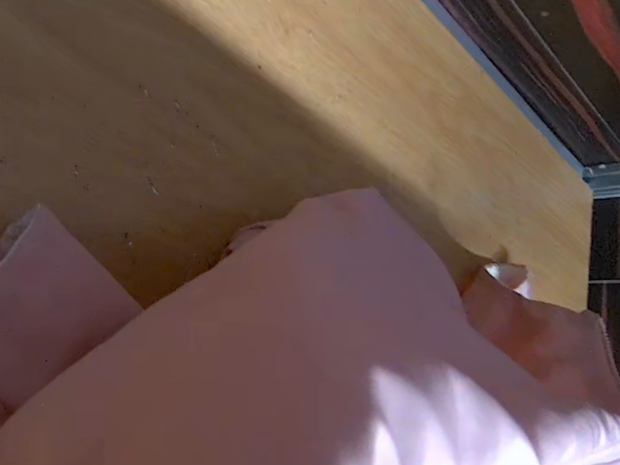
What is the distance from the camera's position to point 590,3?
585 mm

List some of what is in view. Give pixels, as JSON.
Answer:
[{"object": "fabric", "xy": [214, 463]}]

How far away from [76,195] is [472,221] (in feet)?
1.350

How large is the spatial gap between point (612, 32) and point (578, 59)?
0.163 feet

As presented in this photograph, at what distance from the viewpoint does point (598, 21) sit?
0.606 meters

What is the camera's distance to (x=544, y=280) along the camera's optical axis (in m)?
0.727

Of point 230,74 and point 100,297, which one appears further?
point 230,74

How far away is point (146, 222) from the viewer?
30.3cm

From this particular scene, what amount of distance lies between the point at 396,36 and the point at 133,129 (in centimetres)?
27.7

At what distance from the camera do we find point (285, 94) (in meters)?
0.396

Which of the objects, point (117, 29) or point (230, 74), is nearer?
point (117, 29)

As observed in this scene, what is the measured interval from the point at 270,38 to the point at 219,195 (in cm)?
10.8

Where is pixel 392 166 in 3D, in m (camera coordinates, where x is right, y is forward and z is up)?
(0.061, 0.492, 0.047)

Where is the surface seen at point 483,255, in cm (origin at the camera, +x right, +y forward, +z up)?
(16.0, 61.2, -2.3)

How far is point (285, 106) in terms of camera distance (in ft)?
1.297

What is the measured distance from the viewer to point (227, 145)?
35.3 cm

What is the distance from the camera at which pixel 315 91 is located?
0.421 m
